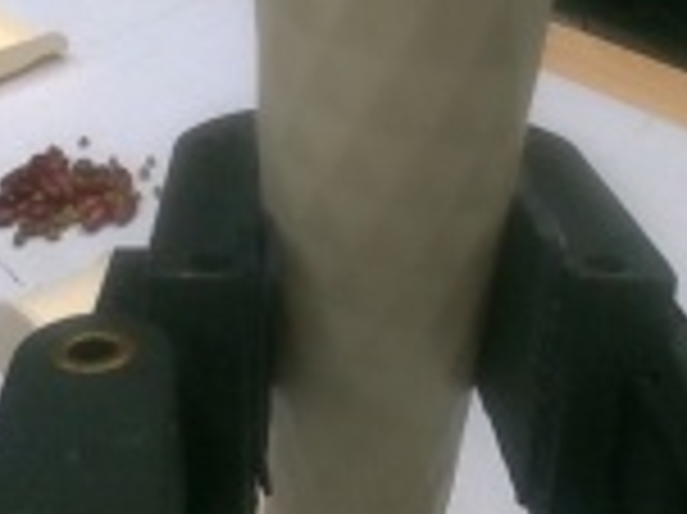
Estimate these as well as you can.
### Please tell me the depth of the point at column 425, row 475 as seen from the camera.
4.1 inches

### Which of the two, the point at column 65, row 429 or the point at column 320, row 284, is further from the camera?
the point at column 320, row 284

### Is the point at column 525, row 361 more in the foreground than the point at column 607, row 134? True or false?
true

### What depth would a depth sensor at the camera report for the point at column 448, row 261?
3.3 inches

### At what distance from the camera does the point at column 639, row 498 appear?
3.2 inches

